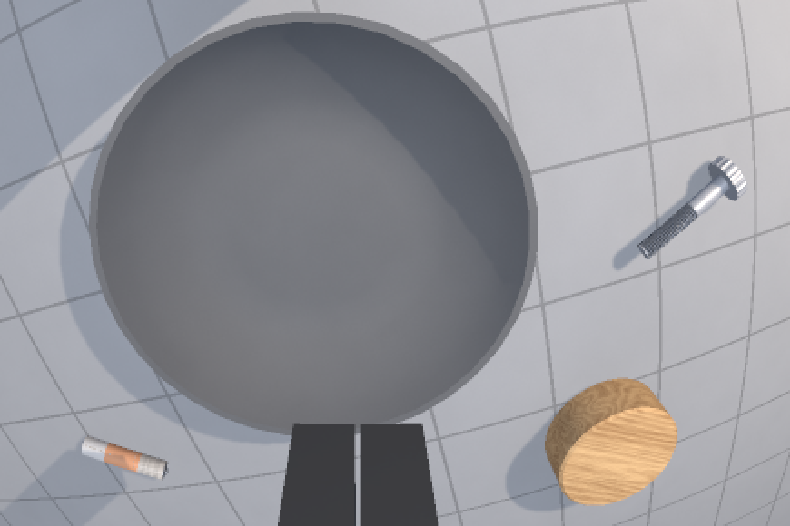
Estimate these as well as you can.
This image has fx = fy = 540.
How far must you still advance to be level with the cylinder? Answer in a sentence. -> Ignoring sideways offset, the cylinder is ahead of the fingertips along the tool axis by 3.8 in.
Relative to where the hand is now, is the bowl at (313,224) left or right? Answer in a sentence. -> To bring the tool in line with the bowl, nudge it left.
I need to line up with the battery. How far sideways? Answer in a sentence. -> Measured left/right from the fingertips, the battery sits 4.5 in to the left.
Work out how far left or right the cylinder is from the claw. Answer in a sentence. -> With respect to the gripper tips, the lateral displacement of the cylinder is 4.4 in to the right.
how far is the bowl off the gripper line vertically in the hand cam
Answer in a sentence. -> In the end effector frame, the vertical misalignment between the approach axis and the bowl is 0.2 in up.
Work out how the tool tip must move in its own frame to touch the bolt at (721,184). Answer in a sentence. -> Reaching the bolt at (721,184) means the fingers travel 5.9 in to the right, 1.1 in up and 4.3 in forward.
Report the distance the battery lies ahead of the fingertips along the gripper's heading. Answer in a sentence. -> Only counting the approach direction, the battery is forward of the fingertip plane by 4.4 in.
